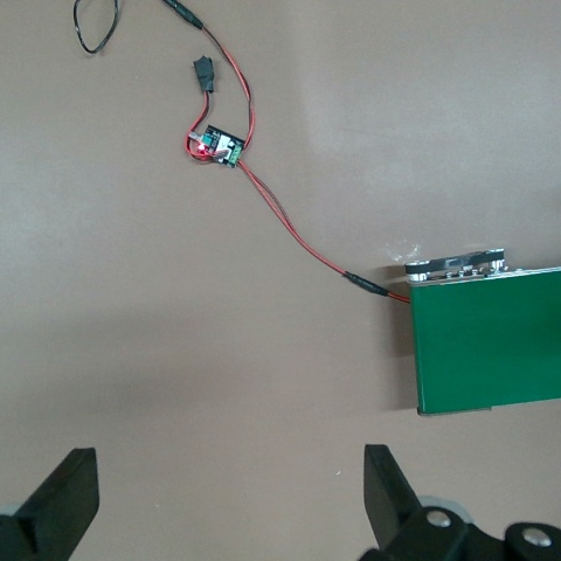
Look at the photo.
Lining my fingers up with the small circuit board seen at (x=217, y=143) takes a sideways move of 4 cm left.
In the gripper's forward direction, the gap from the tips to the small circuit board seen at (x=217, y=143) measures 39 cm.
